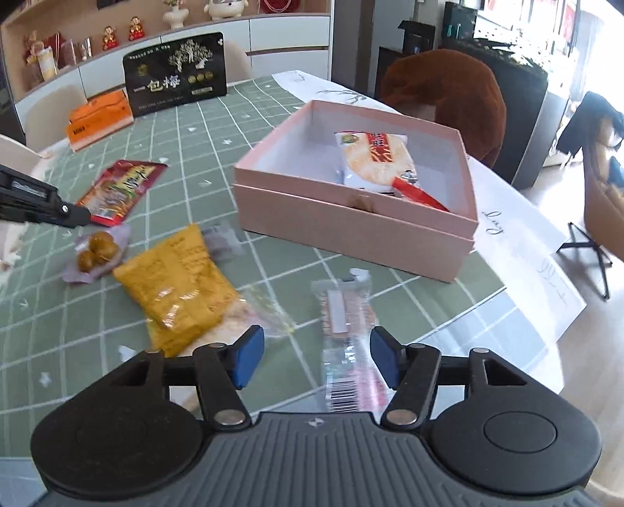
Nearer to camera: the red packet at column 120, row 187, or the orange box at column 97, row 121?
[1] the red packet
[2] the orange box
-> 1
I want the one farther from the camera, the upright black bag at column 175, row 78 or the pink box at column 351, row 230.
[1] the pink box
[2] the upright black bag
-> 2
I want to know how far the point at column 521, row 111 is from the camera.
[1] 1318 mm
[2] 713 mm
[3] 2439 mm
-> 1
